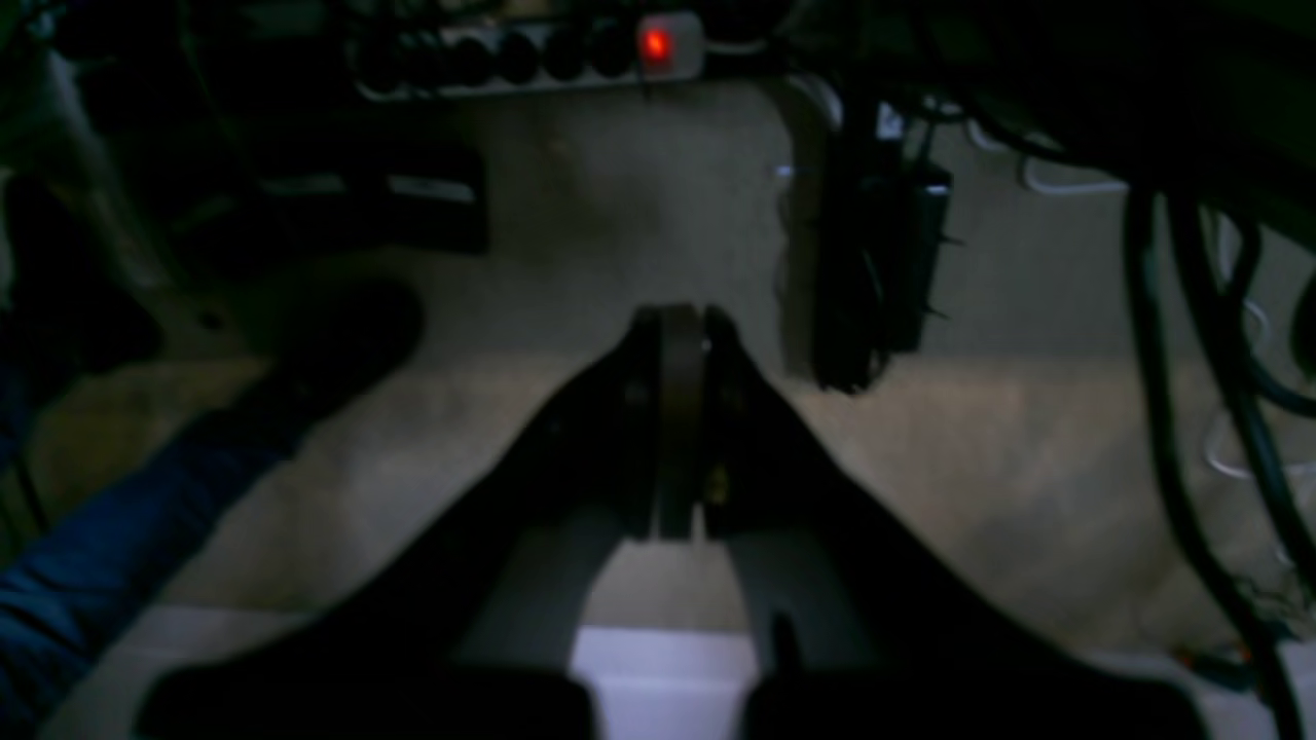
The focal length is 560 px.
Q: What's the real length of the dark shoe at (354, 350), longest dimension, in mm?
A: 202 mm
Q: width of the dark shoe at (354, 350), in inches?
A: 3.9 in
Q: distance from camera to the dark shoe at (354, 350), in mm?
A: 706 mm
